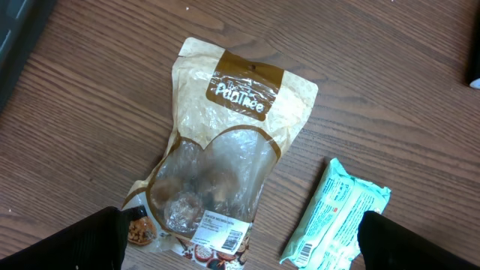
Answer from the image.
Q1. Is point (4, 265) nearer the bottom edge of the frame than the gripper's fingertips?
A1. Yes.

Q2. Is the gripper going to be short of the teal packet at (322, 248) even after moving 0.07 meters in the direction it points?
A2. Yes

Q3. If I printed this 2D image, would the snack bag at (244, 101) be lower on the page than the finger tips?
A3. No.

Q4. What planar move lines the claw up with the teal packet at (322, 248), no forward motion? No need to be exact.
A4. Needs 0.09 meters to the right and 0.15 meters down to point at the teal packet at (322, 248).

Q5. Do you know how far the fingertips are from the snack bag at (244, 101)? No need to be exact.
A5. About 0.17 meters.

